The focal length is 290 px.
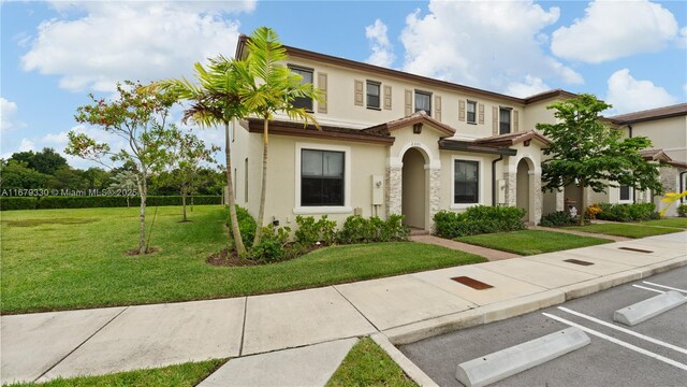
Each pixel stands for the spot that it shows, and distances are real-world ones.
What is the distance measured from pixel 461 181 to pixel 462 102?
5856 millimetres

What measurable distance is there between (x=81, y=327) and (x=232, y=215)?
379cm

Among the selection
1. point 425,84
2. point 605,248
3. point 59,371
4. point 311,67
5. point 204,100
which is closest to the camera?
point 59,371

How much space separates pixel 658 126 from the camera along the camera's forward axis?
21.6 m

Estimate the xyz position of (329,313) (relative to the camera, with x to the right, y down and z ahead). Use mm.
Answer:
(-215, 1776, 4355)

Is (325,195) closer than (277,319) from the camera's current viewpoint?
No

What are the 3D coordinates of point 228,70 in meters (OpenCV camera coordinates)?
(-2.70, -2.88, 6.87)

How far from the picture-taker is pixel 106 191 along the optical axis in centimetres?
3884

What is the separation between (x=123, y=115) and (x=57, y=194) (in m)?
46.8

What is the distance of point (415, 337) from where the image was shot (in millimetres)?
3826

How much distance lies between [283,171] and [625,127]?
27.7m

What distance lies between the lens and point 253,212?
1027 cm

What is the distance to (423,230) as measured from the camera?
11.8 metres

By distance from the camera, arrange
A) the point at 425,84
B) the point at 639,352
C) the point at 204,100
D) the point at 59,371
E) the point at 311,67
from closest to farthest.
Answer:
1. the point at 59,371
2. the point at 639,352
3. the point at 204,100
4. the point at 311,67
5. the point at 425,84

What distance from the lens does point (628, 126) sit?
74.7 ft

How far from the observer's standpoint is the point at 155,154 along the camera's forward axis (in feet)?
26.7

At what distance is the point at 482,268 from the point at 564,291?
1739 mm

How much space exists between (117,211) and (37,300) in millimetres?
23463

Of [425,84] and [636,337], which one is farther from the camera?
[425,84]

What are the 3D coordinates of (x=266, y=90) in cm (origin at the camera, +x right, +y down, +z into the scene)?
(-178, -238, 682)

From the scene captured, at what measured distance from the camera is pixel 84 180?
43.7 metres

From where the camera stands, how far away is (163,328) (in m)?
3.89
